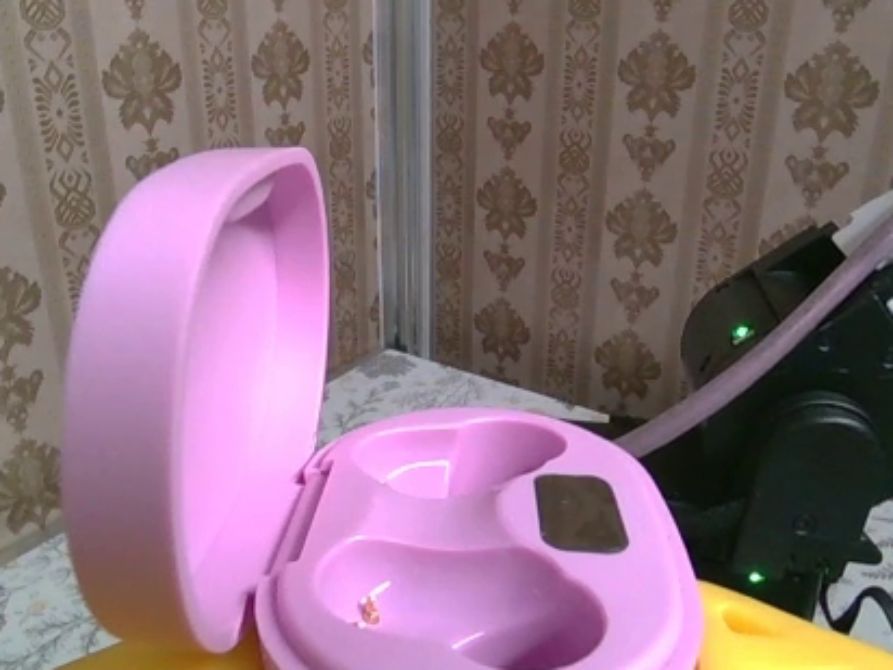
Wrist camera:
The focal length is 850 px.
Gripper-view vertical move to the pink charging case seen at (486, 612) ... up
